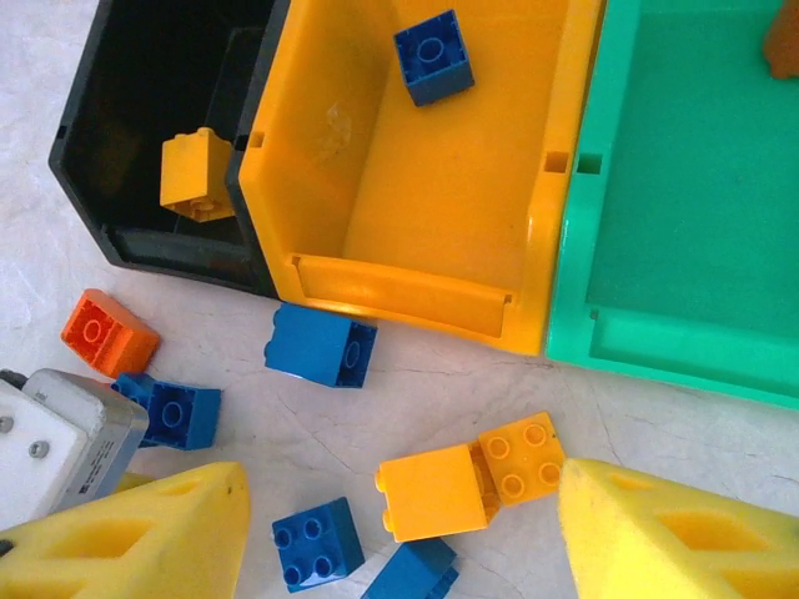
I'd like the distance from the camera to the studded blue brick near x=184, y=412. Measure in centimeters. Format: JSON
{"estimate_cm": 25.3}
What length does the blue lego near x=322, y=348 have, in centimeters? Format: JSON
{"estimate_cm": 4.8}
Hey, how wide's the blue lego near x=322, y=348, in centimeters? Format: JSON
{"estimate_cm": 3.1}
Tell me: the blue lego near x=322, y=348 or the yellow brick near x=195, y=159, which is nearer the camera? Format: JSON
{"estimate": "blue lego"}
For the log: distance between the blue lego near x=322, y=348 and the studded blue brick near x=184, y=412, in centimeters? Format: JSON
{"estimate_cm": 9.1}
